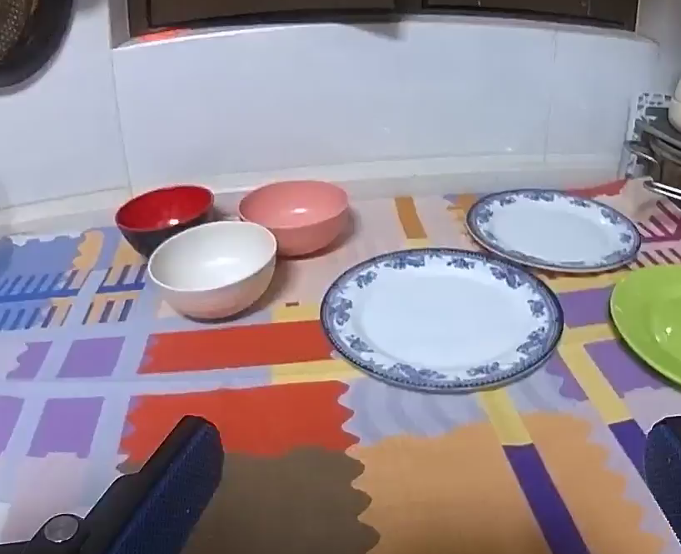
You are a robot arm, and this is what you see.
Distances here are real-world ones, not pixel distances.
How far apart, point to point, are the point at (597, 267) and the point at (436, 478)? Approx. 12.4 inches.
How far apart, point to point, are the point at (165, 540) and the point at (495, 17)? Approx. 28.0 inches.
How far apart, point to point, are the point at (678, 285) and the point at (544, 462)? Approx. 11.4 inches.
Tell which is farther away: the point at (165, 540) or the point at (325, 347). The point at (325, 347).
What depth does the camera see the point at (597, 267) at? Approx. 19.6 inches.
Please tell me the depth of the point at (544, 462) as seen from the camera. Approx. 12.3 inches.
